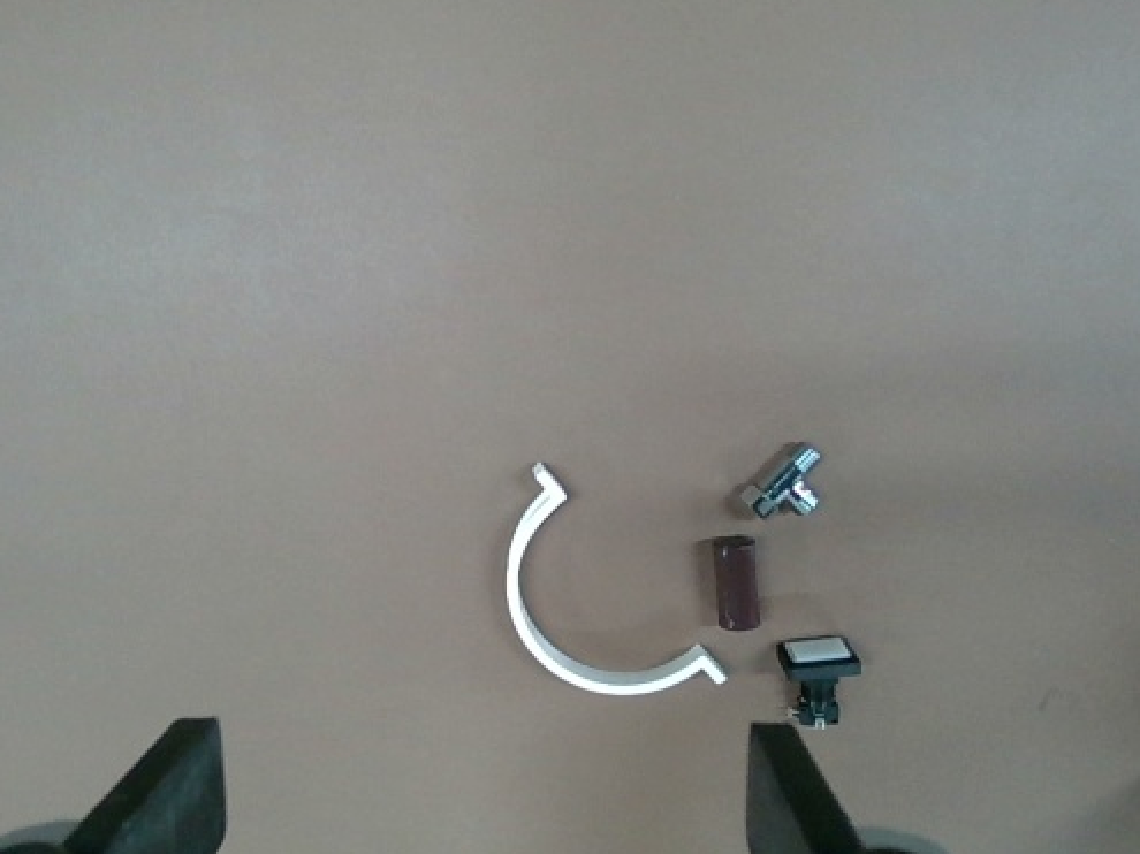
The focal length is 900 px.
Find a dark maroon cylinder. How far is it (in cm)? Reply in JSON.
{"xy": [735, 581], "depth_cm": 61.0}
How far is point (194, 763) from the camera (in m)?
0.139
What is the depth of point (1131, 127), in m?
0.588
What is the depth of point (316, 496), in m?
0.625
